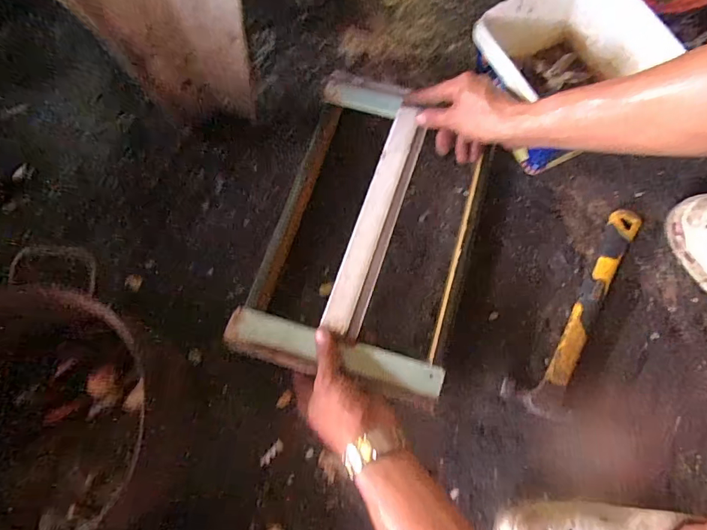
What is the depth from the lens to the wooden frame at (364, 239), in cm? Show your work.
Edge pixels: (381, 82), (307, 374)
True size across the line of sight ≈ 35.6 cm
Size in pixels = √((381 − 307)² + (374 − 82)²) = 301 px
Focal length ≈ 450 px
Depth = focal length × true size ÷ size in pixels = 450 × 35.6 ÷ 301 = 53.2 cm
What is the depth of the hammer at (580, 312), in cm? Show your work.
Edge pixels: (642, 220), (523, 407)
True size across the line of sight ≈ 26.8 cm
Size in pixels = √((642 − 523)² + (407 − 220)²) = 222 px
Depth = focal length × true size ÷ size in pixels = 450 × 26.8 ÷ 222 = 54.3 cm
